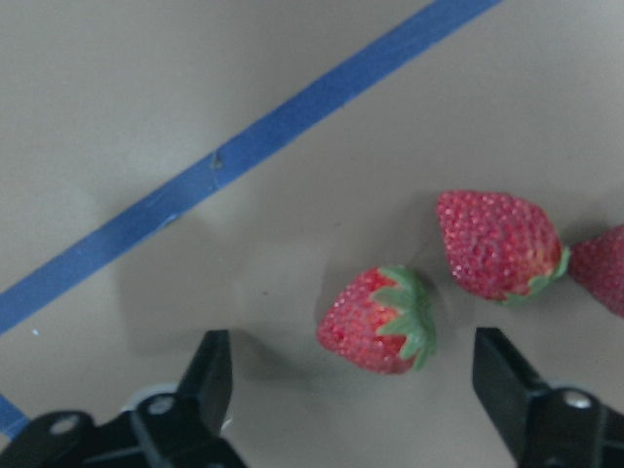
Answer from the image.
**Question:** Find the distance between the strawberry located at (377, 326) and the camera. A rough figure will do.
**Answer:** The depth is 12 cm.

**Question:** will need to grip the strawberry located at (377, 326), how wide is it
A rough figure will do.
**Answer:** About 3 cm, judging by the image.

